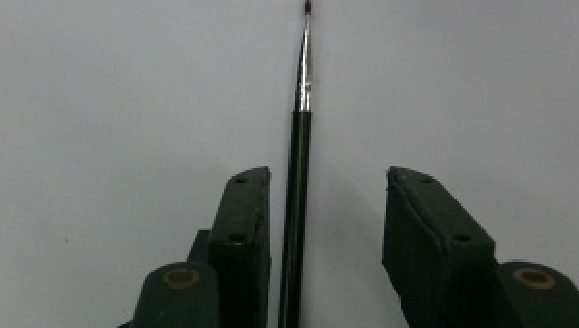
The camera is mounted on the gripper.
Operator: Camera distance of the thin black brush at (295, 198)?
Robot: It's roughly 5.1 in from the lens.
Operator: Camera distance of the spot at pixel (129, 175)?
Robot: It's roughly 5.2 in from the lens.
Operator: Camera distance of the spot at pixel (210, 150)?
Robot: It's roughly 5.2 in from the lens.
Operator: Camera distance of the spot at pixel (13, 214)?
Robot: It's roughly 5.1 in from the lens.
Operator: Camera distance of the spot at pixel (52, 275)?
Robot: It's roughly 5.0 in from the lens.
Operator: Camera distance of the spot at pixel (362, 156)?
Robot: It's roughly 5.2 in from the lens.
